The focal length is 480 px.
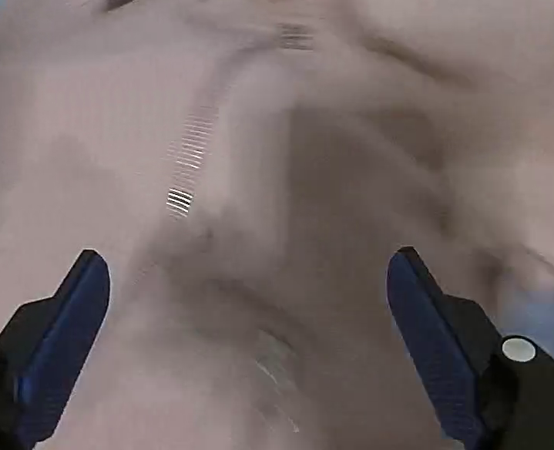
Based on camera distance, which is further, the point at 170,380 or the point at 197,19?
the point at 197,19

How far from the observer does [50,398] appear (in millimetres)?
77

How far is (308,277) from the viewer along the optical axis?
0.650 feet

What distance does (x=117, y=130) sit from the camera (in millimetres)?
245

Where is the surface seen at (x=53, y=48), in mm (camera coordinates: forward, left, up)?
(292, 159, 120)

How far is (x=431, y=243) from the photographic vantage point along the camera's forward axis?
7.80 inches

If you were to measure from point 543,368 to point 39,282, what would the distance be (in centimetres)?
22.0

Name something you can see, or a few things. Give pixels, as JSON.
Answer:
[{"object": "jacket", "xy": [321, 178]}]

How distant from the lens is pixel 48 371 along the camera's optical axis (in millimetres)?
77

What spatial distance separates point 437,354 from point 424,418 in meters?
0.091

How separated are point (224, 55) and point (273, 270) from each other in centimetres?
12.7

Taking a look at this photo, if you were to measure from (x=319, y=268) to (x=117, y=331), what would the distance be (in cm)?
9.2

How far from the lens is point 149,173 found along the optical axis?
232 mm

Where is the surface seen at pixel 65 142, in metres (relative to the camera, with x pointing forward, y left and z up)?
(0.248, 0.120, 0.044)

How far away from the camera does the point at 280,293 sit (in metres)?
0.197

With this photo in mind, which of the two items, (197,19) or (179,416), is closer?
(179,416)

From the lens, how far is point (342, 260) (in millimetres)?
199

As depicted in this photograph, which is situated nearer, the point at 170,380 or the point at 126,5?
the point at 170,380
